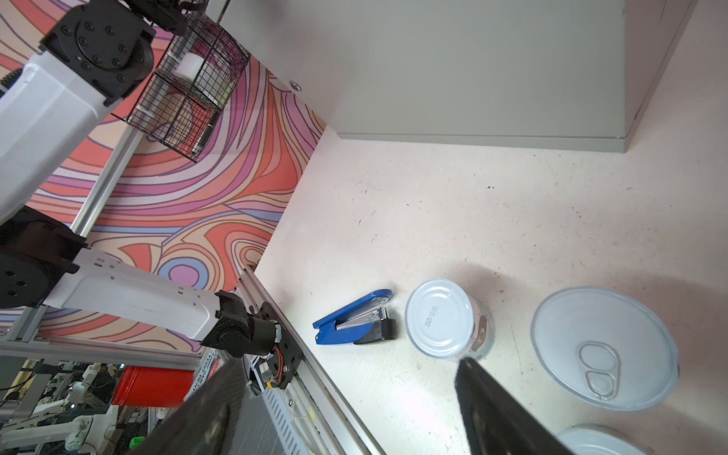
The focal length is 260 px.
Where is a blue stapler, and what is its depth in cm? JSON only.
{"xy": [360, 324], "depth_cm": 36.8}
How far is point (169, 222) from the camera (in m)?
0.646
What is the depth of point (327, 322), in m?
0.411
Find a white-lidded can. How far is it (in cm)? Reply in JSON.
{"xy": [448, 319], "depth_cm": 25.3}
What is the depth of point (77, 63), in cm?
23.0
